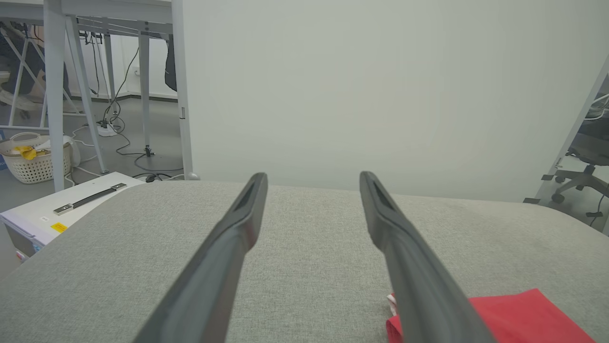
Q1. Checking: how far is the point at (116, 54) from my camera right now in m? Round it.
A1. 2.3

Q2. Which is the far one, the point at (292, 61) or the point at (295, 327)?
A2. point at (292, 61)

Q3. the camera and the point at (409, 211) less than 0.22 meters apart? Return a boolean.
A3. false

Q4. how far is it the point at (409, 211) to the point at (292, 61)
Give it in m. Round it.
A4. 0.4

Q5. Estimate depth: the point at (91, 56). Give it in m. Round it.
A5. 2.0

